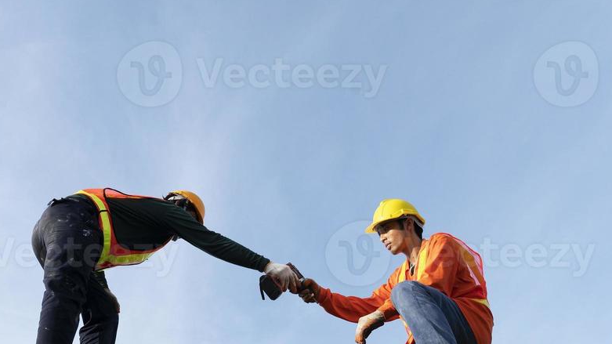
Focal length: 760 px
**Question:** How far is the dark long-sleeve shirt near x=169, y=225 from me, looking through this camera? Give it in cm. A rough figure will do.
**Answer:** about 368 centimeters

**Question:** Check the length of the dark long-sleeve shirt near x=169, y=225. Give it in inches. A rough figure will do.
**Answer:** about 32 inches

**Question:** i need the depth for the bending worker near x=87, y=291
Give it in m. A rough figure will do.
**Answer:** about 3.83 meters

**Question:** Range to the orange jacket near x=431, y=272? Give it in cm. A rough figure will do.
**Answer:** about 360 centimeters

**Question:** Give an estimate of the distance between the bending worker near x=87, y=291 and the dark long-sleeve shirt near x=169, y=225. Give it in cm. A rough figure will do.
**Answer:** about 55 centimeters

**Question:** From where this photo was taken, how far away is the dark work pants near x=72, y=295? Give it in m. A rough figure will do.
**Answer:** about 3.47 meters

